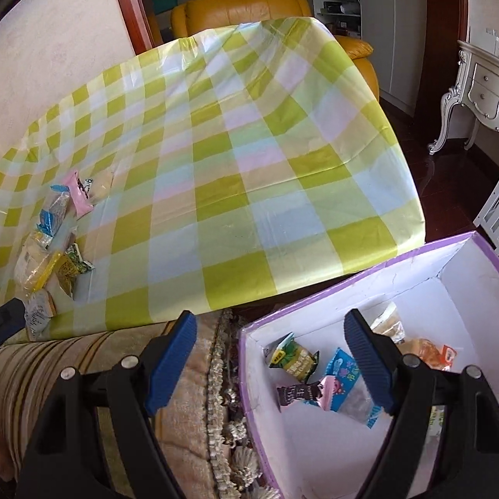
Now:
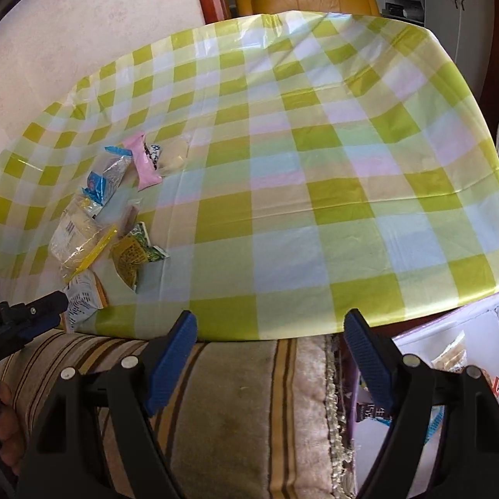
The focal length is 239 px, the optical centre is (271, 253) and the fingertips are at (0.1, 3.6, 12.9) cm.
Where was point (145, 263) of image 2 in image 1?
[78, 275]
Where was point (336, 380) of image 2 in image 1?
[224, 356]
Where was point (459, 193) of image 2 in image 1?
[348, 164]
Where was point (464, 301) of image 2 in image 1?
[355, 266]
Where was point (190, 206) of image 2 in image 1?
[110, 225]
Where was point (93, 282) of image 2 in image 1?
[47, 297]
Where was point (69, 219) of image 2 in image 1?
[26, 250]
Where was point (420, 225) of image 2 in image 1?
[297, 202]
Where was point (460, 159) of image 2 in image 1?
[345, 131]
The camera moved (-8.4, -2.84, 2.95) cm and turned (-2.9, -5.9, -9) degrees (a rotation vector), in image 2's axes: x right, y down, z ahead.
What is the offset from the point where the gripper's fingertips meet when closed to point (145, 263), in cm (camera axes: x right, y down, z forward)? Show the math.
Match in image 1: (78, 275)
Lens distortion: too large to triangulate
Depth by eye ≈ 21.2 cm
Right of the camera ≈ -12.4 cm
Down from the camera ≈ 1.0 cm
From the fingertips = (right, down, depth) - fingertips = (-12.4, 1.0, 21.2) - (0.1, 3.6, 12.9) = (-12.5, -2.6, 8.3) cm
Between the fingers? no
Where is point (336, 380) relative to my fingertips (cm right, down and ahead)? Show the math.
Match in image 1: (224, 356)
Lens distortion: too large to triangulate
Depth by eye ≈ 16.0 cm
Right of the camera ≈ 5.1 cm
Down from the camera ≈ 9.8 cm
From the fingertips = (right, down, depth) - fingertips = (5.1, 9.8, 16.0) - (0.1, 3.6, 12.9) = (5.0, 6.2, 3.1) cm
Between the fingers? no
